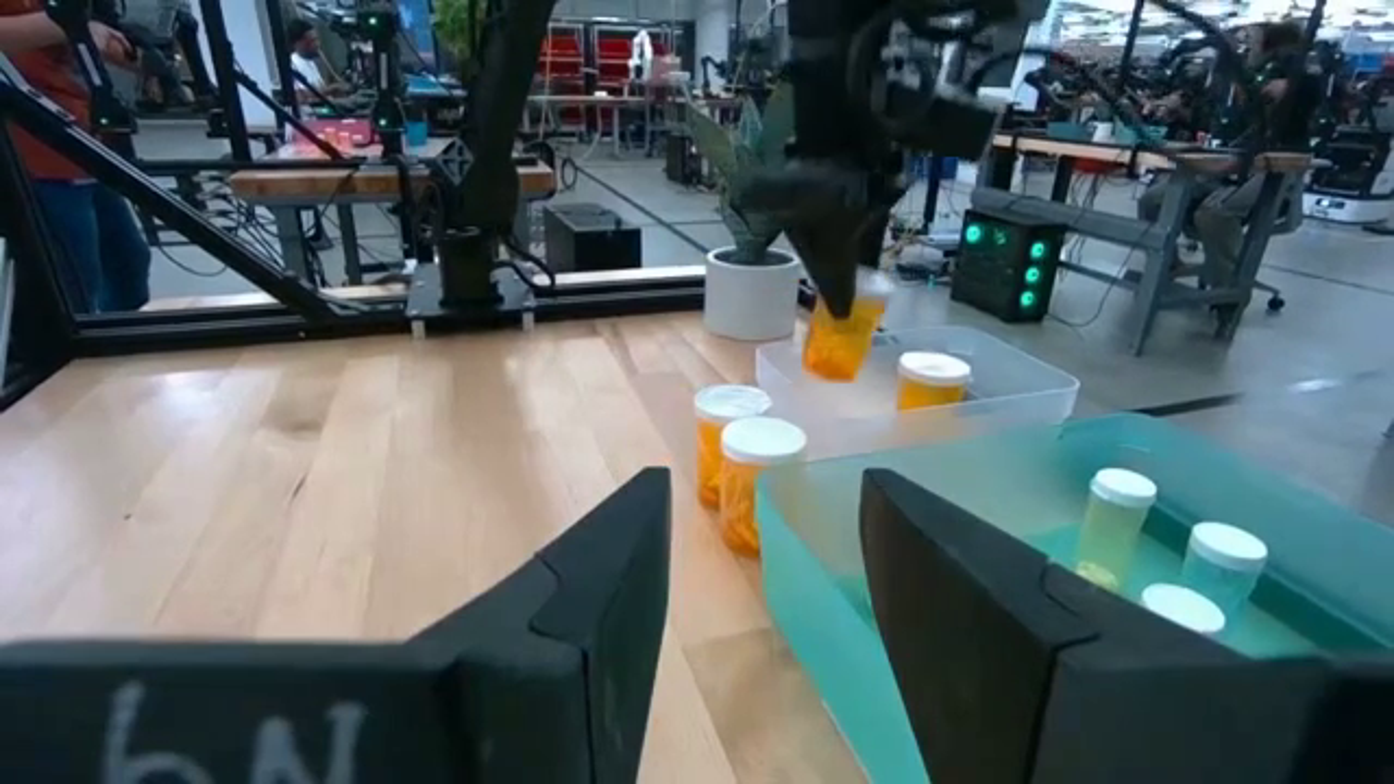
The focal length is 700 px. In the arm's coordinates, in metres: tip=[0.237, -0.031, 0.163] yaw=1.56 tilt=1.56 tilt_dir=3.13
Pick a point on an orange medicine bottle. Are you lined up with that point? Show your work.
Orange medicine bottle: pixel (839, 345)
Going straight down, the gripper lands: below the image
Error right in the image ≈ 0.077 m
Error up in the image ≈ 0.329 m
Image right, in the arm's axes = (cos(yaw), sin(yaw)) = (cos(1.56), sin(1.56)) = (0.011, 1.000)
Image up, in the arm's axes = (-sin(yaw), cos(yaw)) = (-1.000, 0.011)
Move = error right × image right + error up × image up = 0.077 × (0.011, 1.000) + 0.329 × (-1.000, 0.011) = (-0.328, 0.081) m
Target = tip + move = (0.237, -0.031) + (-0.328, 0.081) = (-0.091, 0.050) m
Length of the move = √((-0.328)² + 0.081²) = 0.338 m
Lined up (within 0.02 m)? 0.338 ≥ 0.02, so no
